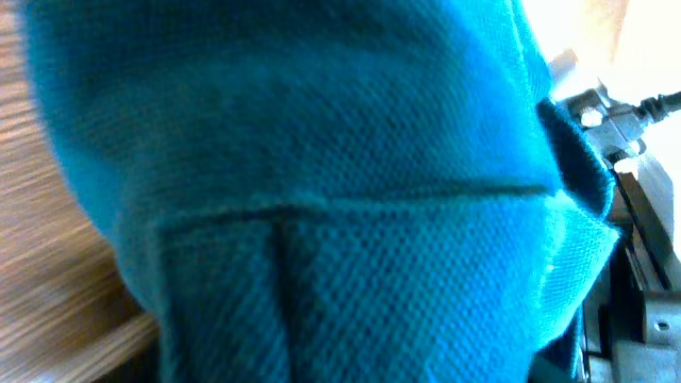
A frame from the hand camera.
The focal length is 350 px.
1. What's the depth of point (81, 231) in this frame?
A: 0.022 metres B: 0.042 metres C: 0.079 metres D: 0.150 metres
C
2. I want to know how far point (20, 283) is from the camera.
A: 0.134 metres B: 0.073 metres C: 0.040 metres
B
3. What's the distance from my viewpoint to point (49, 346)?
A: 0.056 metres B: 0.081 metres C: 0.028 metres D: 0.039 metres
B
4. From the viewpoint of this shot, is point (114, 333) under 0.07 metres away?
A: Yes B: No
B
